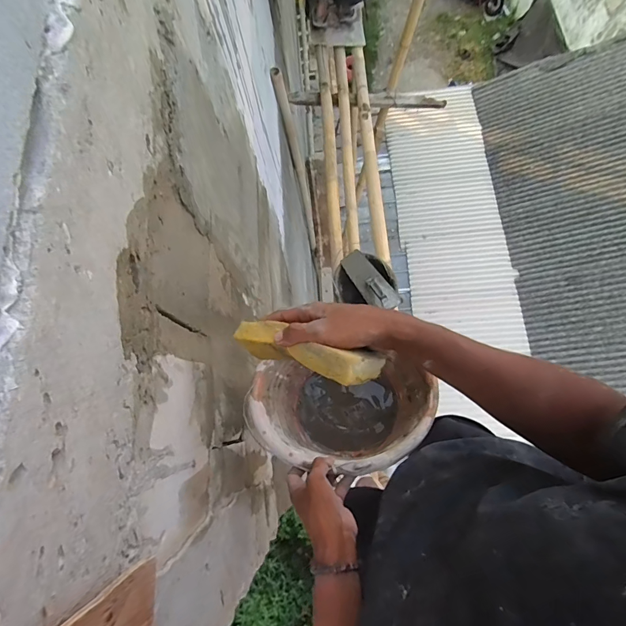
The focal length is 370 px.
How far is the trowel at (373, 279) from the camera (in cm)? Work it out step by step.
Endpoints: (336, 280), (396, 280)
Physical span: about 23.1 cm
Apparent span = 396 - 336 = 60 px
Distance = focal length * physical span / apparent span = 370 * 23.1 / 60 = 142.4 cm
